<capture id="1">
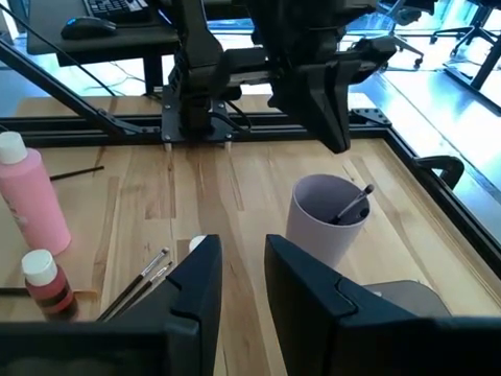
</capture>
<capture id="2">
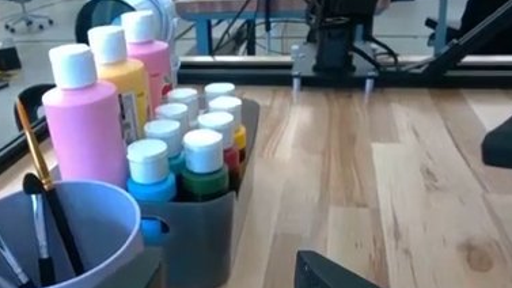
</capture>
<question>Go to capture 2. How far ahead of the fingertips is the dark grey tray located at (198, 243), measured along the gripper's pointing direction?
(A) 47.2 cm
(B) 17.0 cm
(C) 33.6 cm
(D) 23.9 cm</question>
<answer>(B) 17.0 cm</answer>
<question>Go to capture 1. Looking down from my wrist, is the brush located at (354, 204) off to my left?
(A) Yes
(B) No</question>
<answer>(B) No</answer>
